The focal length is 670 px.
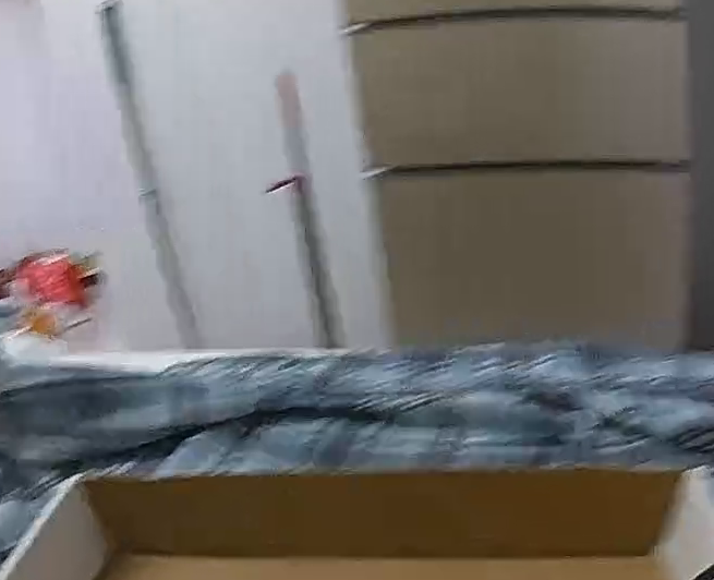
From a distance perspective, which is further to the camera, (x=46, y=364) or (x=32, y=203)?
(x=32, y=203)

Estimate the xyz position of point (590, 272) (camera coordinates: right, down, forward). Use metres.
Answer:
(0.382, -0.043, 1.069)

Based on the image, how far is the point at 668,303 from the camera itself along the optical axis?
105.2cm

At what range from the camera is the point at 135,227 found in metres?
1.79

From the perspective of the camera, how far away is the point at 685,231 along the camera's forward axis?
1.00m

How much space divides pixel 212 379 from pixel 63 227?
3231mm

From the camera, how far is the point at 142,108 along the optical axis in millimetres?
1661

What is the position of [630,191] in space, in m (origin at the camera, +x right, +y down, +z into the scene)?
(0.428, -0.176, 1.007)

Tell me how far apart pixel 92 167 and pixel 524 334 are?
126.1cm

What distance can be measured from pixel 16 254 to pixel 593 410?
325.8 centimetres

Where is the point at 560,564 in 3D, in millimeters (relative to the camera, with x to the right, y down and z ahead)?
(75, 97, 221)

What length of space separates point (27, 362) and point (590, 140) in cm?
89.1

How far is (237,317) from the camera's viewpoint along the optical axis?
5.982ft

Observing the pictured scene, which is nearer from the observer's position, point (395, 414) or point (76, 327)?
point (395, 414)

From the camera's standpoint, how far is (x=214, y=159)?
1.67m

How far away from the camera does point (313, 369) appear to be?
1.250 feet

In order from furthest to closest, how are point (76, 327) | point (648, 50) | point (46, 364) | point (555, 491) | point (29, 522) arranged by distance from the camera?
point (76, 327), point (648, 50), point (46, 364), point (29, 522), point (555, 491)

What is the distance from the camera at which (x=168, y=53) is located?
159.2 centimetres

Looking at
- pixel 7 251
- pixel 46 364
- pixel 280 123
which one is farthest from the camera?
pixel 7 251

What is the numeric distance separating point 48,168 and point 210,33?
1982 mm

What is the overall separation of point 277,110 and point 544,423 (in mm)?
1409

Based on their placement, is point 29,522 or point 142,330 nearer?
point 29,522

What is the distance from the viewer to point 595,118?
0.98m
